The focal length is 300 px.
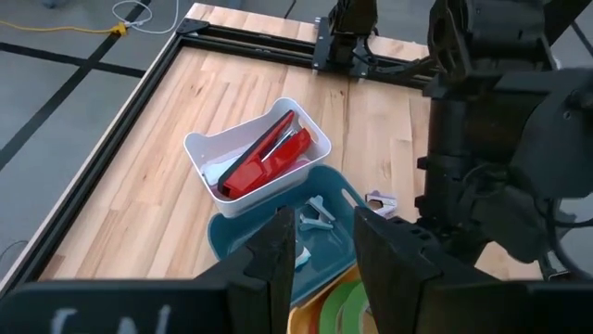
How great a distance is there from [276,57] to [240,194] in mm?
402

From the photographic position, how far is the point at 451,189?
25.7cm

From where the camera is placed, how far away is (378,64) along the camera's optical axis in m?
0.71

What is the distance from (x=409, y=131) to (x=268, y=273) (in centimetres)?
61.4

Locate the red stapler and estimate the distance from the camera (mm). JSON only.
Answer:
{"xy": [264, 155], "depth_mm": 455}

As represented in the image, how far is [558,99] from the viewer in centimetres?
17.5

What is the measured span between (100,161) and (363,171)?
0.45 meters

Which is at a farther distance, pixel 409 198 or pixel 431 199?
pixel 409 198

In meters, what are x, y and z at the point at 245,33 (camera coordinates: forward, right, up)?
(0.713, -0.129, 0.324)

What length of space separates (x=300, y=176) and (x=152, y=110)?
335 mm

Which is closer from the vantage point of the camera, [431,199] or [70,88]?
[431,199]

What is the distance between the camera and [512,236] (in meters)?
0.23

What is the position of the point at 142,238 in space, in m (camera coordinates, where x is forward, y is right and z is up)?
(0.436, -0.229, -0.101)

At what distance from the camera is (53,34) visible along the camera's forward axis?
1.95 meters

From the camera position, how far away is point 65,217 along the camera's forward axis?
0.42m

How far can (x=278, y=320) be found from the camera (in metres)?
0.07

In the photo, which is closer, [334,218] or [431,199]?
[431,199]

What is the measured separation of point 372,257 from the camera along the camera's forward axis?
0.283 ft
